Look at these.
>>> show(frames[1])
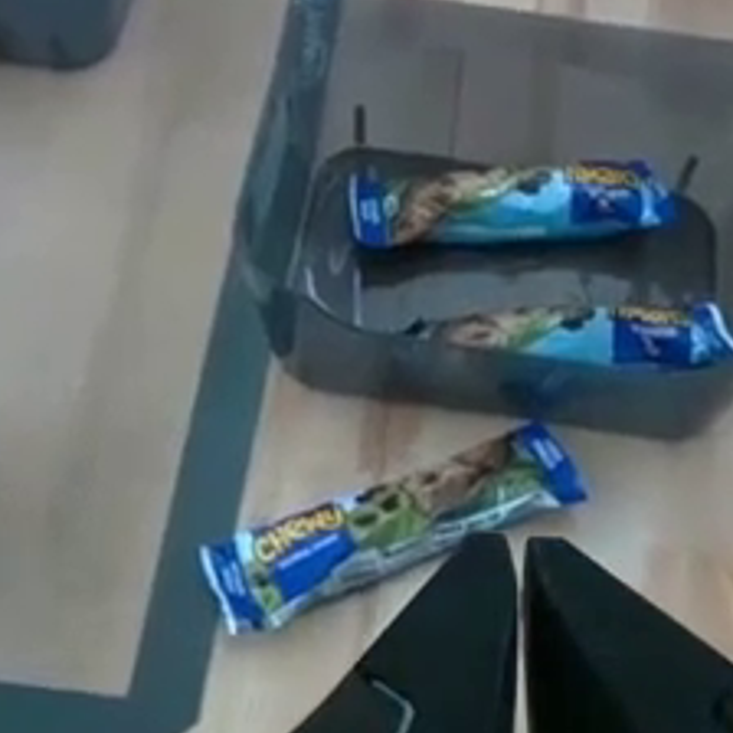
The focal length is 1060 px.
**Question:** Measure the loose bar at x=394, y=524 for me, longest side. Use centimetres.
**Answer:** I'd say 13.5 cm.

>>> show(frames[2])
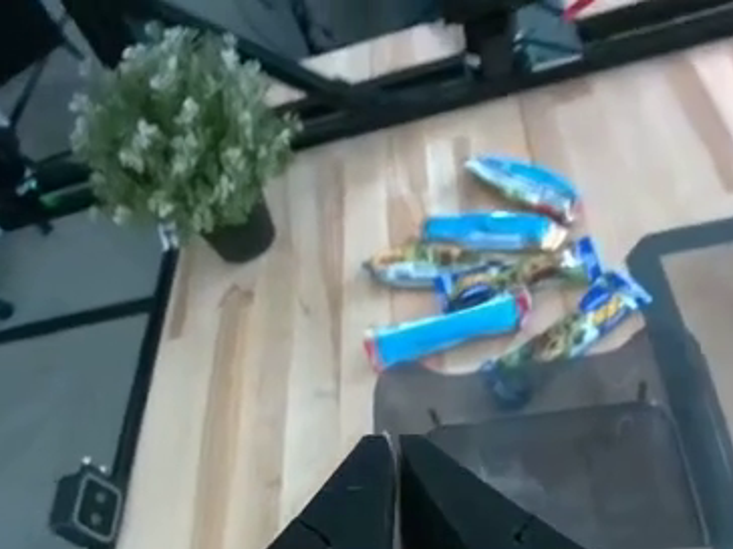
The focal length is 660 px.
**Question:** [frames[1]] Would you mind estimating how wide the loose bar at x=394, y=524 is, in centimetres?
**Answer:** Around 3.1 cm, I'd say.

